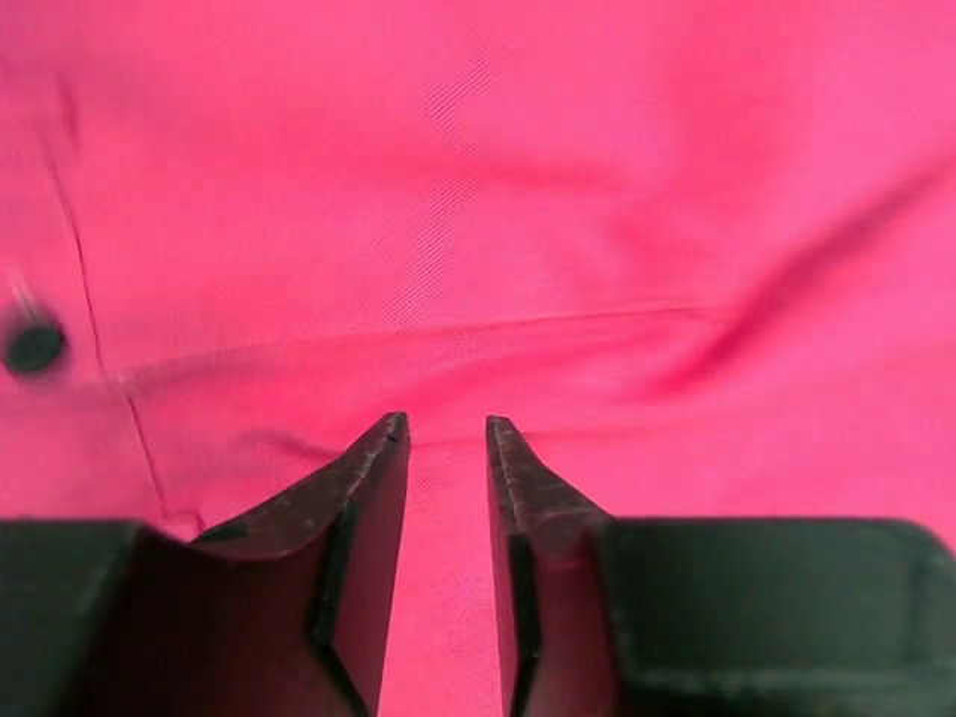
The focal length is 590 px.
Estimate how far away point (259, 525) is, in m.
0.079
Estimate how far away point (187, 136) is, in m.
0.184
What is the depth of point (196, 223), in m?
0.191
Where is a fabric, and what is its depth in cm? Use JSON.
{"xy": [646, 230], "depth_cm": 20.8}
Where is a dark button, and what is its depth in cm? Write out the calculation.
Location: (35, 350)
Edges: (24, 328), (45, 370)
Span in the image = √((45 - 24)² + (370 - 328)²) = 47 px
Real span ≈ 1.5 cm
Depth = focal length × real span / span in the image = 590 × 1.5 / 47 = 18.8 cm
